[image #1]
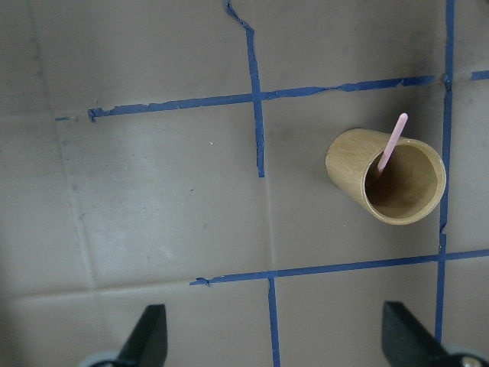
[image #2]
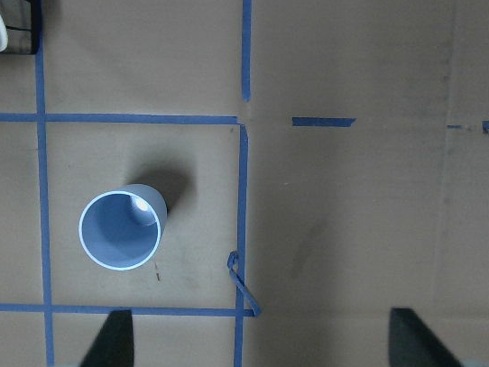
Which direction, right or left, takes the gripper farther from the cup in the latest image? right
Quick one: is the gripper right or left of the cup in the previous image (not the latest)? left
